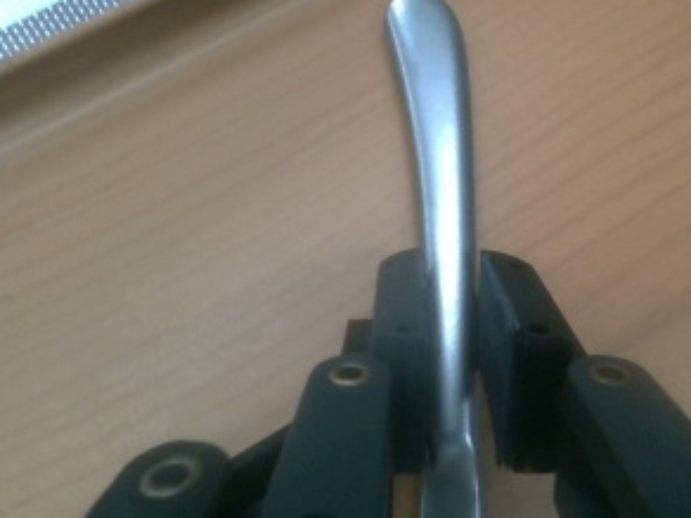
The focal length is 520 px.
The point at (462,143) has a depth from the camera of 10 cm.
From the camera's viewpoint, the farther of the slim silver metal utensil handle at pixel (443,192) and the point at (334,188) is the point at (334,188).
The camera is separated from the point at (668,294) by 11 cm.
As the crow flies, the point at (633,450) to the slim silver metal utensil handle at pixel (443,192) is 6 cm.
